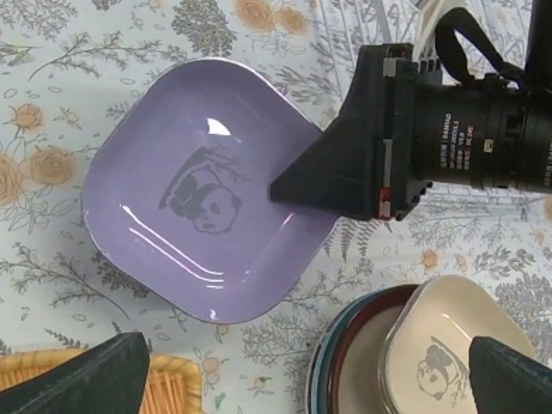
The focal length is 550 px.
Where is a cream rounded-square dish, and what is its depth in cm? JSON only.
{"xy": [424, 375], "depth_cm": 46.3}
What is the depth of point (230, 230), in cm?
38.1
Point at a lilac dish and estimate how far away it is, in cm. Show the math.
Pixel: (183, 217)
Edge pixels: (124, 118), (305, 267)
Apparent size = sqrt((305 - 124)^2 + (267 - 118)^2) = 234 px
Real size: about 14.9 cm
Depth = focal length * real size / apparent size = 550 * 14.9 / 234 = 35.0 cm
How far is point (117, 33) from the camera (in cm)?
44.1
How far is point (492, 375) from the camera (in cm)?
13.3
